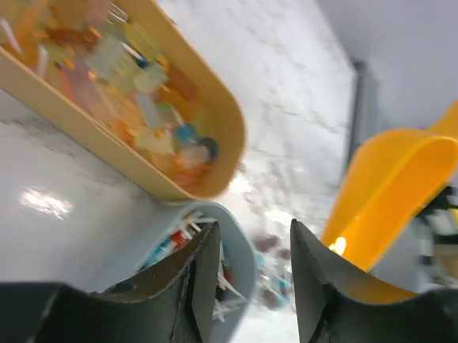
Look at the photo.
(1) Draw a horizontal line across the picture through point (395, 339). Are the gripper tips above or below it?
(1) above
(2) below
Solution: 1
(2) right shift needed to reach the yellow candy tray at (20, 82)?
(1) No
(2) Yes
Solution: 1
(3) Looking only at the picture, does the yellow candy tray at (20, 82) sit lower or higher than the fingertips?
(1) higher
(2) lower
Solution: 1
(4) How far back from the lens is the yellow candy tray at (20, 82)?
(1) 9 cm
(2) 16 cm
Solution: 2
